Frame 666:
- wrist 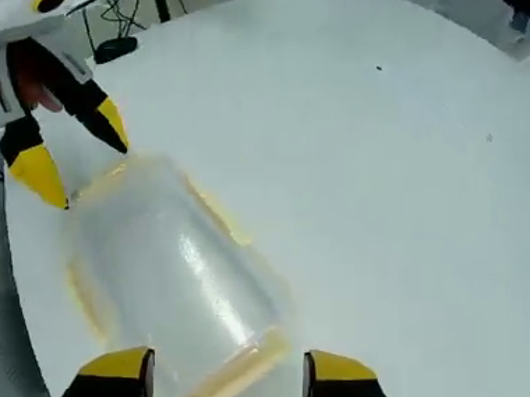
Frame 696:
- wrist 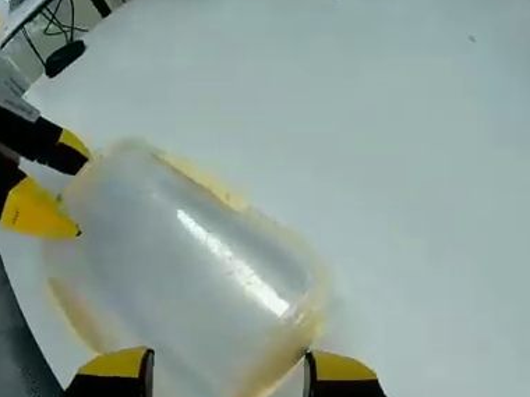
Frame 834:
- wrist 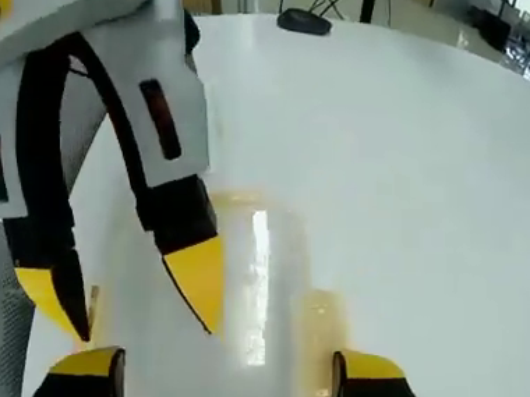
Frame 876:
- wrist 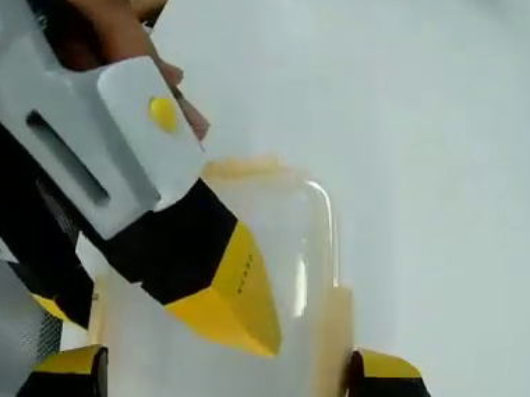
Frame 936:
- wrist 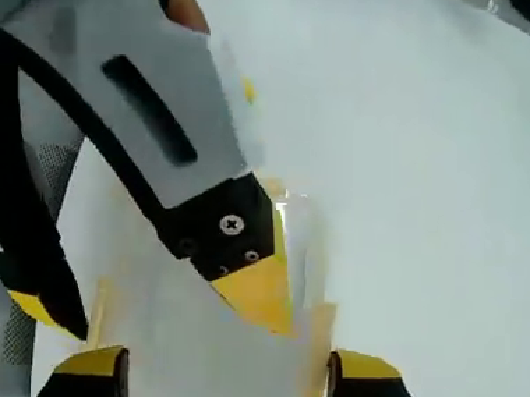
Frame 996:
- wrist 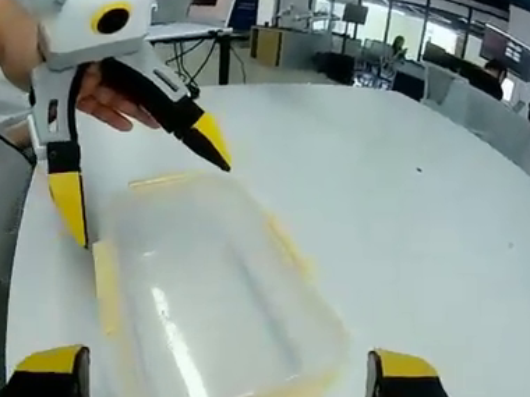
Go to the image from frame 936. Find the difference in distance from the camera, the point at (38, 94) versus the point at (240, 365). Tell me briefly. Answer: Close to 2.0 in.
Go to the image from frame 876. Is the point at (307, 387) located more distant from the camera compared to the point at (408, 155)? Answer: No
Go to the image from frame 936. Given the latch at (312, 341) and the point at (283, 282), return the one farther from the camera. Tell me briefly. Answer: The latch at (312, 341), I'd say.
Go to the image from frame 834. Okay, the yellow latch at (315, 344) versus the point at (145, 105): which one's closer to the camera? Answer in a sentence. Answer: The point at (145, 105) sits closer.
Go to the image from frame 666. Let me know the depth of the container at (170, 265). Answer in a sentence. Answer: It's about 9.5 in away.
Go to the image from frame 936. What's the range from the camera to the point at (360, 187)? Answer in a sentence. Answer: It's roughly 9.2 in from the lens.
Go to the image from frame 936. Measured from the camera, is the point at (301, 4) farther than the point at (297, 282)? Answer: Yes
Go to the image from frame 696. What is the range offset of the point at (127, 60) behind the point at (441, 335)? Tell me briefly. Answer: Looks like 8.5 in.
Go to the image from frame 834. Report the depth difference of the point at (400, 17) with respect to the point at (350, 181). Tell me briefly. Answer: About 92.4 in further away.
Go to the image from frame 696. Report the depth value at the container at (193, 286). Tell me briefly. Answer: 6.7 in.
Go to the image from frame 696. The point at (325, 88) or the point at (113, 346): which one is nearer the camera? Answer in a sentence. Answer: That would be the point at (113, 346).
